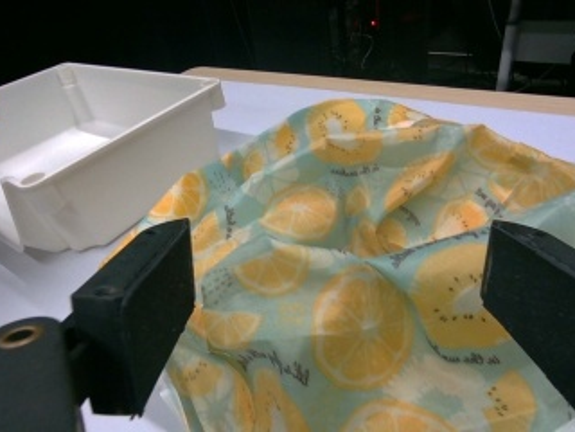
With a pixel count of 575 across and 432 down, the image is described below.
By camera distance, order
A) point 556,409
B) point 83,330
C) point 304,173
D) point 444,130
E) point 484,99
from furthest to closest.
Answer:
point 484,99 > point 304,173 > point 444,130 > point 556,409 > point 83,330

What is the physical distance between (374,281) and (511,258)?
8.2cm

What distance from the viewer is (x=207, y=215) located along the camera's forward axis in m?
0.26

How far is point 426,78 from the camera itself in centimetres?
165.2

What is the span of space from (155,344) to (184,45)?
1.78 m

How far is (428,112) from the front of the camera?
42.7cm

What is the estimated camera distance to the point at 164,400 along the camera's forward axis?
0.20m

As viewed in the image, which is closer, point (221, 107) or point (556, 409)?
point (556, 409)

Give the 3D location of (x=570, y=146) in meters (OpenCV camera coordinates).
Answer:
(0.249, -0.061, 0.331)

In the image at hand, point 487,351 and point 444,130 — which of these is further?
point 444,130

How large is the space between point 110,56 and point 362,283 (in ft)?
4.96

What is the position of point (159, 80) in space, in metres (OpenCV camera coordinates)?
(-0.135, -0.143, 0.417)

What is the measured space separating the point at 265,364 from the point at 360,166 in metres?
0.14

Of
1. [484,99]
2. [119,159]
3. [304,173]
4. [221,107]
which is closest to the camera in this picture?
[304,173]

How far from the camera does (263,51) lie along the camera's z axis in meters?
1.66

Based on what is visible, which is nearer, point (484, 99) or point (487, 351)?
point (487, 351)

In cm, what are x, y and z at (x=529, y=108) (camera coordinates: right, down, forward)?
(26.9, -11.9, 42.1)

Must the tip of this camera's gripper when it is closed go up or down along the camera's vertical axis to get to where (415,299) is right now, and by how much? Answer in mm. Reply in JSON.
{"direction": "down", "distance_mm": 28}

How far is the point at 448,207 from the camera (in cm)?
23.2

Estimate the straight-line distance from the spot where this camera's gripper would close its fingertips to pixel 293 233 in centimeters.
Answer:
12.6

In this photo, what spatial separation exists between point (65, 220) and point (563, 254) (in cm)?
31.7

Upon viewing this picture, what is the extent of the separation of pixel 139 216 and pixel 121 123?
21.8 cm

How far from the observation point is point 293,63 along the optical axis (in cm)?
168.7

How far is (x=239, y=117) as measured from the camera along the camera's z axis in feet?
1.60

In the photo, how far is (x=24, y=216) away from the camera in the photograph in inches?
11.37

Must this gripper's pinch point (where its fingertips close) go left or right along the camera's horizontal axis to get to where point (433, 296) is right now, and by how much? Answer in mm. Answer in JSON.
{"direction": "right", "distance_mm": 46}

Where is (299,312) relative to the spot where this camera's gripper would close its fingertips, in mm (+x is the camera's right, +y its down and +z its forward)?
(-8, 33, 48)
